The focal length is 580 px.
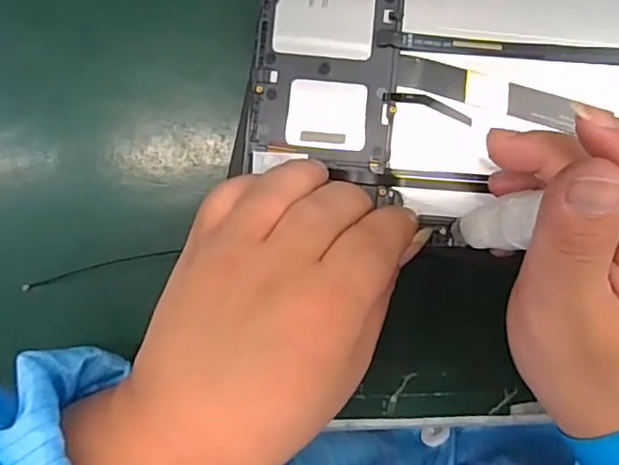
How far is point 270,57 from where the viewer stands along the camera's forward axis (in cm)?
24.8

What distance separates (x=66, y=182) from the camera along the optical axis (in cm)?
29.3

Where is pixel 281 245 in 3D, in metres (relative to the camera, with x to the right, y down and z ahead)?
(-0.008, 0.004, 0.203)

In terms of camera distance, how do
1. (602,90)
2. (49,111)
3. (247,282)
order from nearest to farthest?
(247,282)
(602,90)
(49,111)

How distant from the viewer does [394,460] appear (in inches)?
12.10

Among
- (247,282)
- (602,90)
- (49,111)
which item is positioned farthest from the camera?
(49,111)

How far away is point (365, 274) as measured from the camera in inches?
7.79

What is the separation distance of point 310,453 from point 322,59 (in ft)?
0.689

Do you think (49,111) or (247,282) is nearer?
(247,282)

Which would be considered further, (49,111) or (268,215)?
(49,111)

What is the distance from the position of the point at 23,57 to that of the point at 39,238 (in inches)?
3.25

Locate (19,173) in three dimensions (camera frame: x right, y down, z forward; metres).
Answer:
(-0.128, -0.029, 0.295)

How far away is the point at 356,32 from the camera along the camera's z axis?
9.48 inches

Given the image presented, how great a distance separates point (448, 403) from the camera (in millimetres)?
271

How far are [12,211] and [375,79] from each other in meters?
0.178

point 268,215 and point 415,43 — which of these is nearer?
point 268,215

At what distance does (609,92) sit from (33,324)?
0.905ft

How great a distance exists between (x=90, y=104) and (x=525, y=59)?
0.652 feet

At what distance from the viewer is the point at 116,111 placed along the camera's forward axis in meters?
0.286

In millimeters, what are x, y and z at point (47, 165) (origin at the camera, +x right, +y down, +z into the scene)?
(-116, -33, 293)

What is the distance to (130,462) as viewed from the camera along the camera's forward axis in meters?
0.200

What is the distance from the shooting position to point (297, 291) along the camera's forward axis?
0.640 ft

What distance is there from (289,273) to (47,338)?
5.90 inches
